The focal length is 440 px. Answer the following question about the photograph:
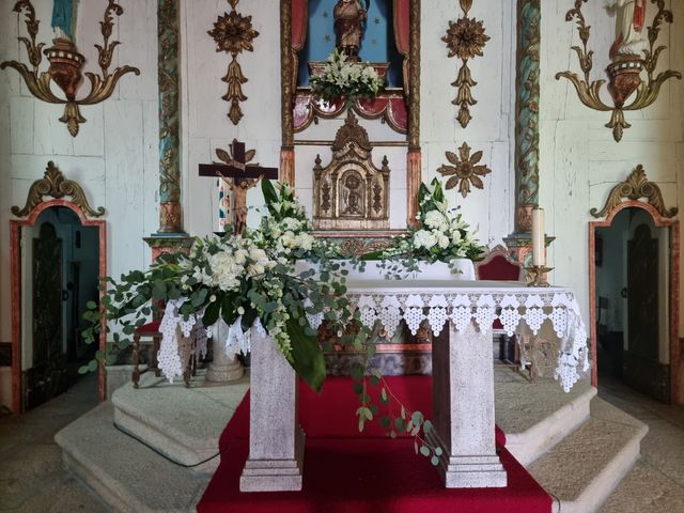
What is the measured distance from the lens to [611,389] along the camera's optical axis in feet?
18.4

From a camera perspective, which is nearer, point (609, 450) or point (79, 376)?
point (609, 450)

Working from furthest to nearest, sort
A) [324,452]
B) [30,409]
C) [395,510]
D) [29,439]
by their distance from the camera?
[30,409] > [29,439] > [324,452] > [395,510]

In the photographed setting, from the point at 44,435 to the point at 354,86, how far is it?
5049 mm

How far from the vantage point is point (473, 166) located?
223 inches

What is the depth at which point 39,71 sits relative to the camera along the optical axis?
5.23 metres

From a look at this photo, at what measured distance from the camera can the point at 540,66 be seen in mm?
5508

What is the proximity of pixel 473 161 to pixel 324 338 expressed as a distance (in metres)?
3.23

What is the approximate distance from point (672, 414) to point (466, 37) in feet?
16.5

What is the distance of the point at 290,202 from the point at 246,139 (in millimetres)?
1831

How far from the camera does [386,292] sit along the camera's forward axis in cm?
218

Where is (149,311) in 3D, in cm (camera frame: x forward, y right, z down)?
(175, -77, 22)

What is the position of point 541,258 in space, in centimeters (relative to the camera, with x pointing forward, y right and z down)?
(234, 107, 1)

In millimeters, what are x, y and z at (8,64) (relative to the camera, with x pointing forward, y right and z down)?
(5172, -3949, -2268)

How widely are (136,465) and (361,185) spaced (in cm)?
391

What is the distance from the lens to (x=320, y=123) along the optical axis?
5.73 metres

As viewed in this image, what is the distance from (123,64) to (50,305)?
124 inches

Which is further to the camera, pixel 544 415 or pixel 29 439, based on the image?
pixel 29 439

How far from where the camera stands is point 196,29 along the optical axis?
5.62 m

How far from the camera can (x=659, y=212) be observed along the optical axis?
5.34 m

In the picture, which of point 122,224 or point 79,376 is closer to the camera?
point 122,224

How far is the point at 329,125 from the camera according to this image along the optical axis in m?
5.73

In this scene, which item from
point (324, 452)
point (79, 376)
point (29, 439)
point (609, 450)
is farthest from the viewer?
point (79, 376)
